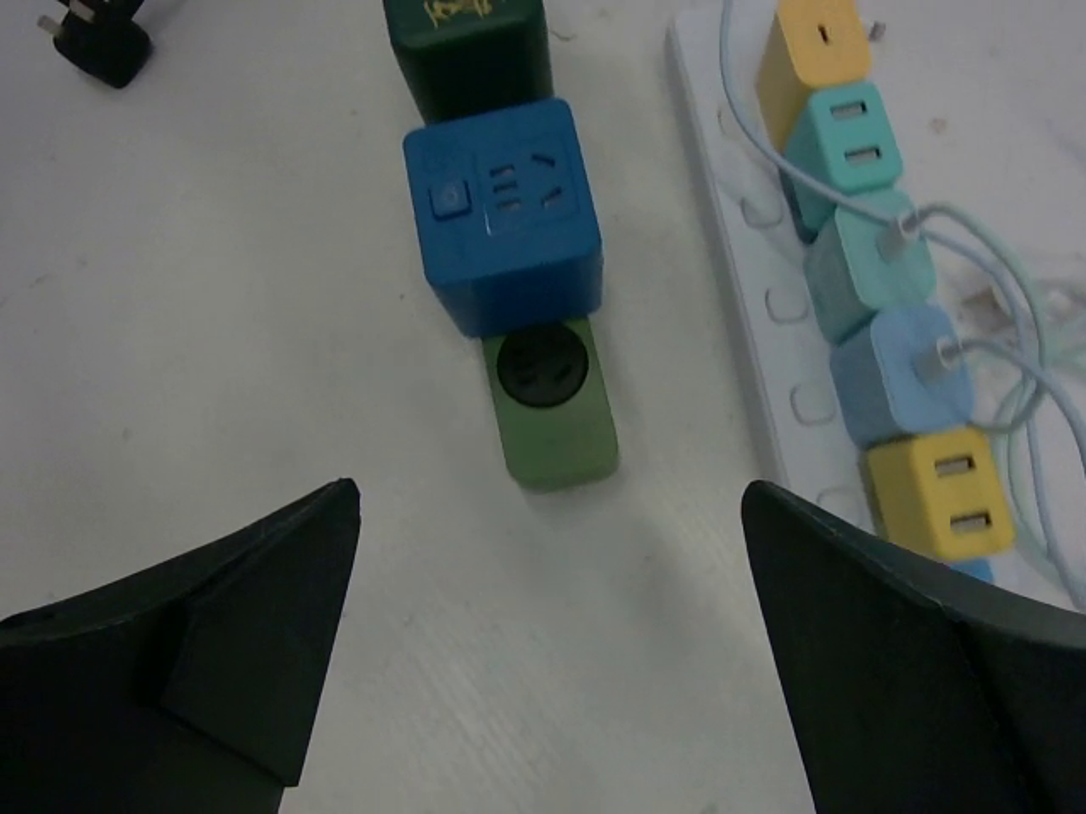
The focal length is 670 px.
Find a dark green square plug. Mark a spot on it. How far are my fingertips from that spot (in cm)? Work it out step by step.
Where the fingertips would meet: pixel (550, 498), depth ≈ 14.9 cm
Dark green square plug: pixel (472, 58), depth ≈ 24.1 cm
Forward = object depth − fingertip depth = 24.1 − 14.9 = 9.2 cm
Right of the fingertips ≈ -2.9 cm
Down from the fingertips ≈ -14.8 cm
Distance = √(forward² + right² + down²) = √(9.2² + (-2.9)² + (-14.8)²) = 17.7 cm
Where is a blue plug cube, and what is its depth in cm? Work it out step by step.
Position in the image: (511, 241)
Edges: (481, 115), (528, 326)
Apparent size = √((528 − 481)² + (326 − 115)²) = 216 px
Real size ≈ 7.6 cm
Depth = focal length × real size / apparent size = 670 × 7.6 / 216 = 23.6 cm
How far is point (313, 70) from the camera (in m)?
0.335
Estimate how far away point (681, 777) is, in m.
0.265
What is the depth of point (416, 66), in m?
0.240
